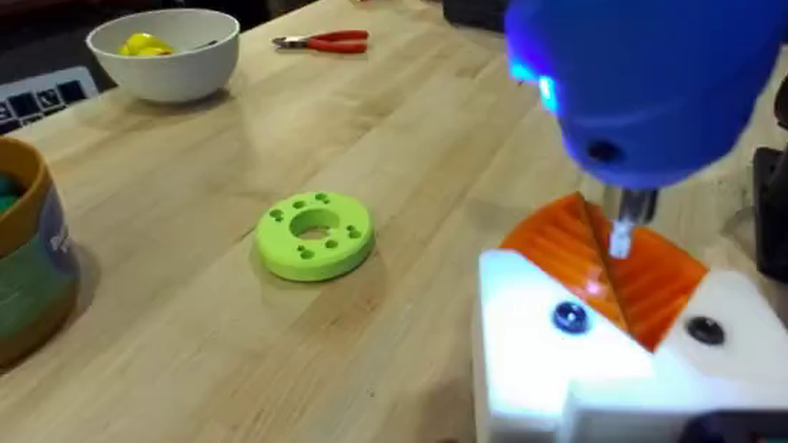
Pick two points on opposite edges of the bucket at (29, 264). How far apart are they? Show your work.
Physical size ≈ 12.1 cm
Edge pixels: (40, 154), (40, 346)
Size in pixels = 346 - 154 = 192 px
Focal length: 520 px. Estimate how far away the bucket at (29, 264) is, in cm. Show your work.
Distance from the camera = focal length * physical size / size in pixels = 520 * 12.1 / 192 = 32.8 cm
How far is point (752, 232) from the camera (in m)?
0.455
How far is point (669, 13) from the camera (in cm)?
7.4
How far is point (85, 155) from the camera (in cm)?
50.6
